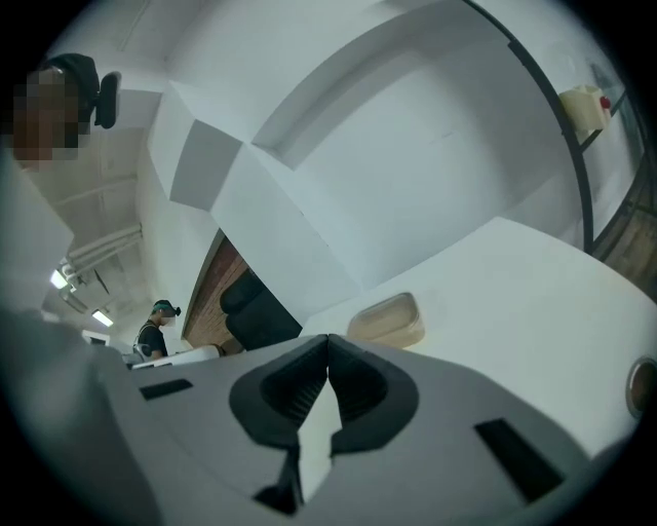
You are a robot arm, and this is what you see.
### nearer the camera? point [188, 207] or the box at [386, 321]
Should be the box at [386, 321].

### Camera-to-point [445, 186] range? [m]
0.468 metres.

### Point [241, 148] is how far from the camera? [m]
Maybe 0.462 metres.

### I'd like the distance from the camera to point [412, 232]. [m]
I'd estimate 0.580 metres.

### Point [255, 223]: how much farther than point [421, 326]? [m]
By about 0.341 metres.

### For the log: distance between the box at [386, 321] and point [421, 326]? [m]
About 0.066 metres, straight-line.

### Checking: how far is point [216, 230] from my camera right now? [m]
Somewhere near 0.770 metres.

